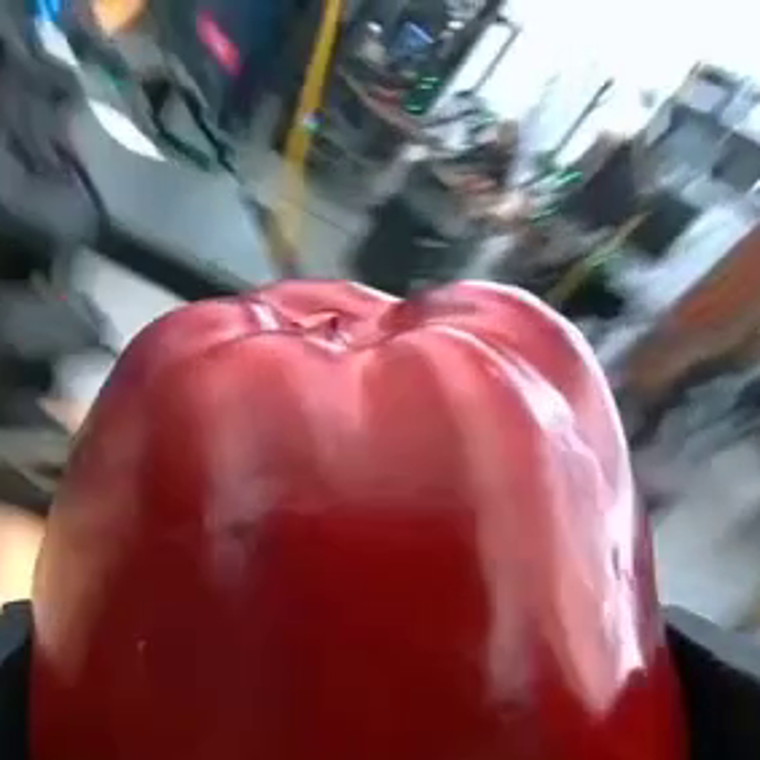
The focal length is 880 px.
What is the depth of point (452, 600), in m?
0.075
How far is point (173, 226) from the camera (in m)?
1.018
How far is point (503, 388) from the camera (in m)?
0.081
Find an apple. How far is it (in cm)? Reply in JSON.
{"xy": [347, 632], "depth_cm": 7.4}
